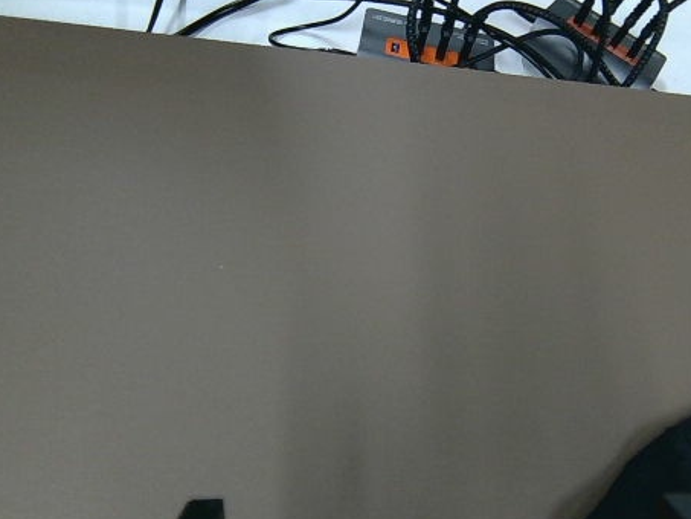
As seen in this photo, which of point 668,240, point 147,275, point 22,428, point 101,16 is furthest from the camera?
point 101,16

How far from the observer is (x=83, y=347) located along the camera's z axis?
0.303m

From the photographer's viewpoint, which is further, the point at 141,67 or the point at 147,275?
the point at 141,67

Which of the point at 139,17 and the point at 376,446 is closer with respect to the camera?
the point at 376,446

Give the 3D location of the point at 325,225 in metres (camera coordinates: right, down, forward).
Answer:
(-0.009, -0.016, 0.337)

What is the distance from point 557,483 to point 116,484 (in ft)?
0.589

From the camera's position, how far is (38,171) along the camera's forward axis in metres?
0.335

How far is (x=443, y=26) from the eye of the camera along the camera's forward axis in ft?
1.438

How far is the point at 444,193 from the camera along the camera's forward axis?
1.153ft

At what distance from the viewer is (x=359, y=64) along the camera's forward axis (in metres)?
0.377

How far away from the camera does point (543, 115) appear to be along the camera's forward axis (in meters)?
0.377

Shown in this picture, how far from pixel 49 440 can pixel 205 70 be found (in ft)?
0.626

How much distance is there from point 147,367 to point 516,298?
16.8cm

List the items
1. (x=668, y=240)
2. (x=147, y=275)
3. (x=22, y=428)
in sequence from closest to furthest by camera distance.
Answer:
(x=22, y=428) → (x=147, y=275) → (x=668, y=240)

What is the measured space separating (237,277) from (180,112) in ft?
0.305

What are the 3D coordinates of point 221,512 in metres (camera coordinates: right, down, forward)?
(-0.023, 0.046, 0.132)

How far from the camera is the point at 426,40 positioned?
447 millimetres

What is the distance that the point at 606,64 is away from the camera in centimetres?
46.4

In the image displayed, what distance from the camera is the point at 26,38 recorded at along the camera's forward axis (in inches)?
14.37

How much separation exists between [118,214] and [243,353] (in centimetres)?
8.8

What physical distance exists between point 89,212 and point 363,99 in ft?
0.478

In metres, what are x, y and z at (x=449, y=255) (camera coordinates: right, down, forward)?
(0.050, -0.002, 0.338)

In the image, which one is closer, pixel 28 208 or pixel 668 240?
pixel 28 208
